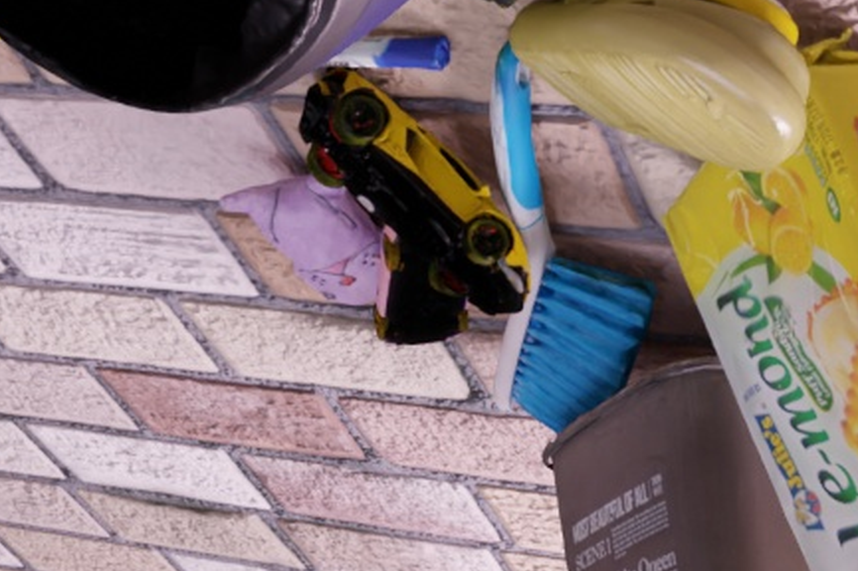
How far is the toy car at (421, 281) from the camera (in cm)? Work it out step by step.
Edge pixels: (393, 232), (393, 343)
Physical span across the view ≈ 6.1 cm
Span in pixels = 343 - 232 = 111 px
Focal length ≈ 1820 px
Depth = focal length · physical span / span in pixels = 1820 · 6.1 / 111 = 100.0 cm
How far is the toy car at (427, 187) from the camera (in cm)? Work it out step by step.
Edge pixels: (333, 66), (450, 335)
Physical span across the view ≈ 14.7 cm
Span in pixels = √((450 - 333)² + (335 - 66)²) = 293 px
Depth = focal length · physical span / span in pixels = 1820 · 14.7 / 293 = 91.3 cm
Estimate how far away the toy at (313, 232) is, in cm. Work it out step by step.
Edge pixels: (248, 187), (380, 303)
Physical span across the view ≈ 9.7 cm
Span in pixels = √((380 - 248)² + (303 - 187)²) = 176 px
Depth = focal length · physical span / span in pixels = 1820 · 9.7 / 176 = 100.3 cm
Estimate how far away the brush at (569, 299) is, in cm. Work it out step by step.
Edge pixels: (509, 46), (512, 409)
Physical span across the view ≈ 19.0 cm
Span in pixels = √((512 - 509)² + (409 - 46)²) = 363 px
Depth = focal length · physical span / span in pixels = 1820 · 19.0 / 363 = 95.3 cm
